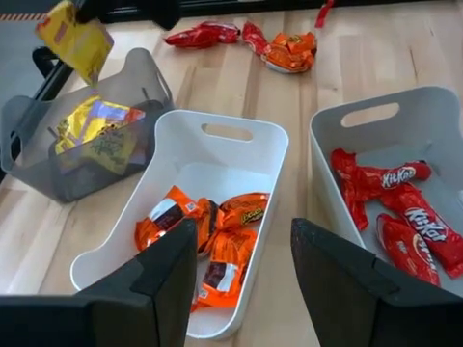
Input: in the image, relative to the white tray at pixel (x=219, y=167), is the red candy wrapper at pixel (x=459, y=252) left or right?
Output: Right.
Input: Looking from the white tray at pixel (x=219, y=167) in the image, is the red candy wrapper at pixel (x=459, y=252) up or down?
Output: Down.
